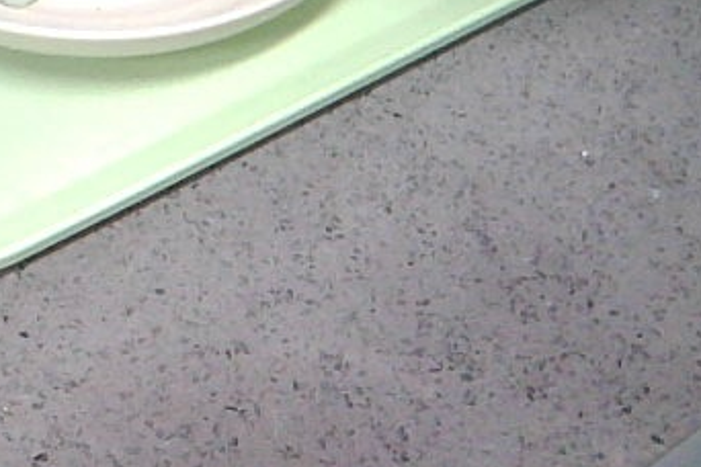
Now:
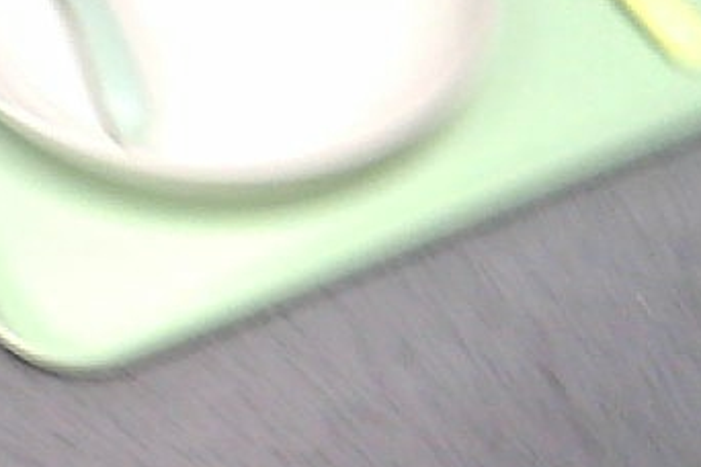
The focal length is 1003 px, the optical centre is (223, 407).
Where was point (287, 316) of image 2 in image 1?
[196, 191]
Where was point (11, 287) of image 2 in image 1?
out of view
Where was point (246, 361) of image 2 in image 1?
[153, 247]
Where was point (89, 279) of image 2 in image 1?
out of view
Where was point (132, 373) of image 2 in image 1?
[27, 270]
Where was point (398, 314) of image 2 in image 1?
[317, 180]
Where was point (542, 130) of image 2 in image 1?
out of view
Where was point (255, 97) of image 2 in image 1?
out of view
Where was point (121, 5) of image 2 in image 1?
out of view
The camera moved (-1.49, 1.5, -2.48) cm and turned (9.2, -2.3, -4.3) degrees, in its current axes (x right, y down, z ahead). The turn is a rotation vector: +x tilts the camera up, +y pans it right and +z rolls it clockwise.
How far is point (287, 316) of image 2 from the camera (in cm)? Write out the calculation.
Same point in image 1: (196, 191)
Lens distortion: small
Without the rotation = (196, 191) rotated by (-9.2, 2.3, 4.3) degrees = (246, 355)
Shift in x = 246 - 287 = -41 px
Pixels from centre = 246 - 223 = 23 px
Depth = (focal length × move right - pixels from centre × move ahead) / shift = (1003 × (-1.49) - 23 × (-2.48)) / (-41) = (-1494.47 - (-57.04)) / (-41) = -1437.43 / (-41) = 35.1 cm
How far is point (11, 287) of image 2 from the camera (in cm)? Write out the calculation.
Same point in image 1: out of view, so can't triangulate
Depth ≈ 34.2 cm
